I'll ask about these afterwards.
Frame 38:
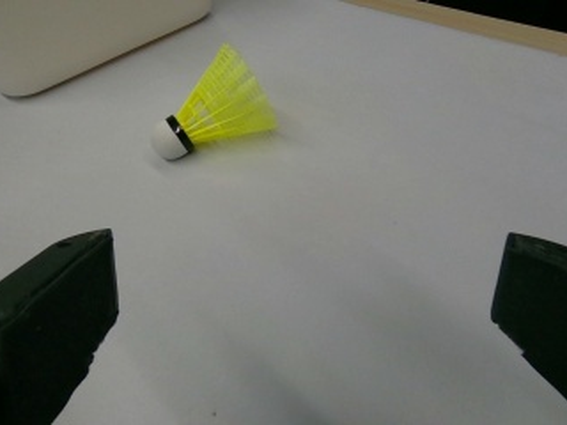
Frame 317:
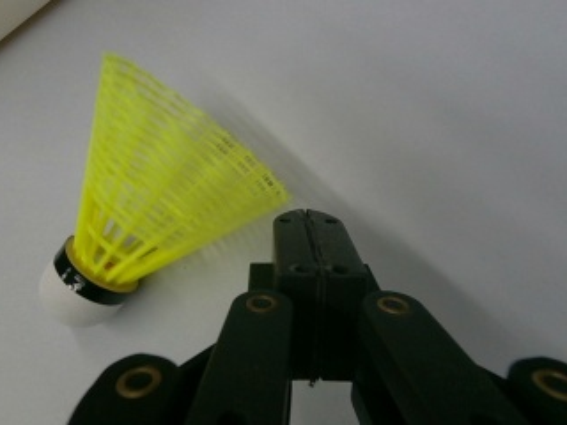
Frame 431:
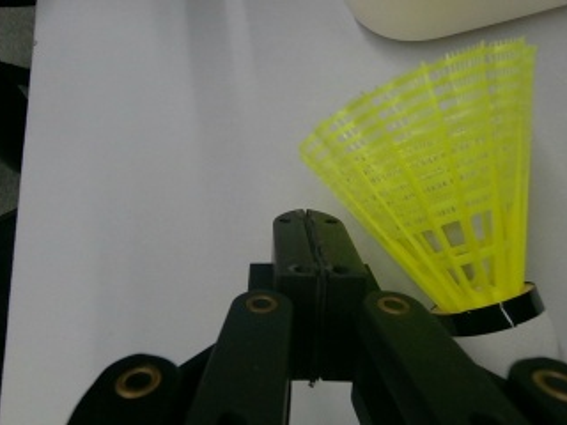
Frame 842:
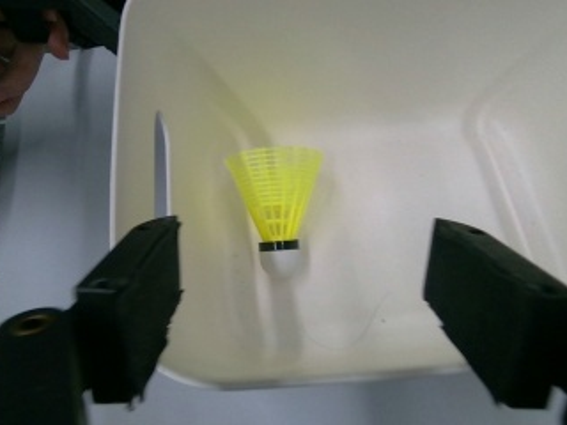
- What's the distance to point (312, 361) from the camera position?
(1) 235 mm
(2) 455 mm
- 1
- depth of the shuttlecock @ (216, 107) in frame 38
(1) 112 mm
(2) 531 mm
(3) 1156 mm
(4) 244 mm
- 4
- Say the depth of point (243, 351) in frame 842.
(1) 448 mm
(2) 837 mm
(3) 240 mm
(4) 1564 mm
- 3
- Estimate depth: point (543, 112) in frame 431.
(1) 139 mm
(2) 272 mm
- 1
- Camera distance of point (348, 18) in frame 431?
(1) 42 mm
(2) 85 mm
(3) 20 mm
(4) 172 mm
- 4
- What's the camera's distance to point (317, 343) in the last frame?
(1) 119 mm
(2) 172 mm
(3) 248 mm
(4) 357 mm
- 3
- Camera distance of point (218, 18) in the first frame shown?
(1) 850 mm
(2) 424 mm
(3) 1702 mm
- 2
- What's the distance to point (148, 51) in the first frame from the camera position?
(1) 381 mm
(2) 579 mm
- 1
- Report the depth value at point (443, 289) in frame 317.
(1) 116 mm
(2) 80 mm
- 1
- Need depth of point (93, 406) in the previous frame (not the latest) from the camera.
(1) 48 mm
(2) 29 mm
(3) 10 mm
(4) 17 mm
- 1
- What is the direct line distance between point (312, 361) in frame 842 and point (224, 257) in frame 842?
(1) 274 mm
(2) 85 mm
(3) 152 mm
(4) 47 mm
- 2
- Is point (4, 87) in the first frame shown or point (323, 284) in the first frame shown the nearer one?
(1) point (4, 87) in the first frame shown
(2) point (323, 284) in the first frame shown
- 2
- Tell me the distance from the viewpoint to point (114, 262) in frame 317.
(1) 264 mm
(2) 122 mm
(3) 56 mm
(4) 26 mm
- 2
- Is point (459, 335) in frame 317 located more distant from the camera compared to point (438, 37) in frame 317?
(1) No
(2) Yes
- 1
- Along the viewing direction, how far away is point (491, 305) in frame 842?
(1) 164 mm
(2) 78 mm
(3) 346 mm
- 2
